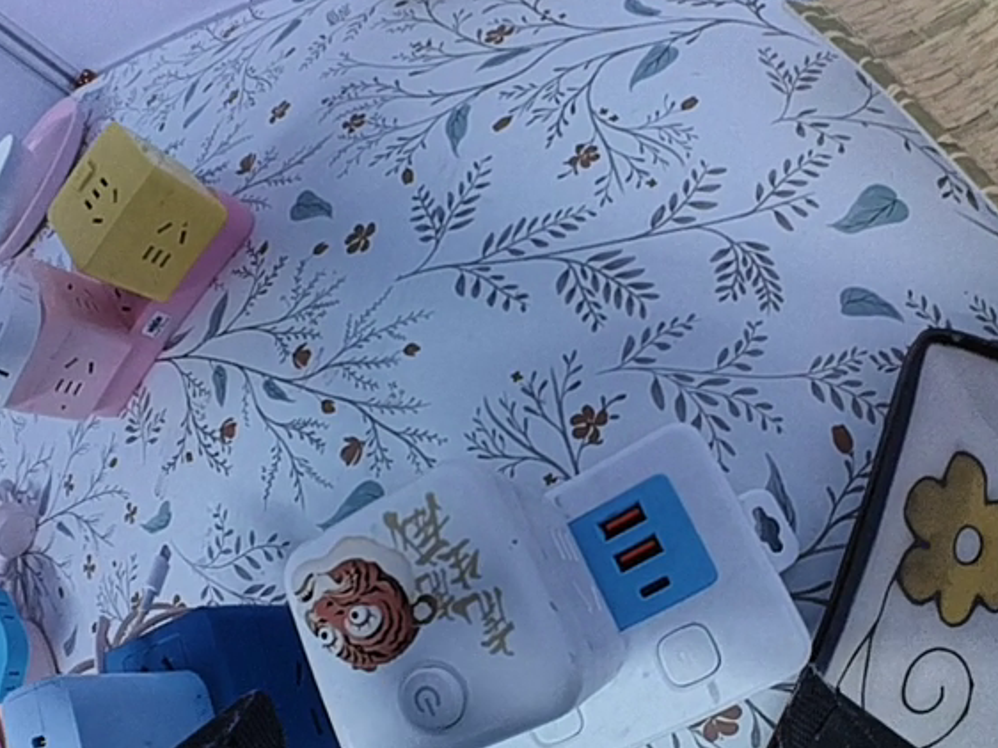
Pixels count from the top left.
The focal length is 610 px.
Swinging the camera left or right would put the woven tray @ (991, 73) farther from the centre of view. Which is it?
1. right 2. left
2
If the flowered square plate @ (956, 633) were pushed directly away from the centre of the photo, which way would it move in the image, left or right?
1. right 2. left
1
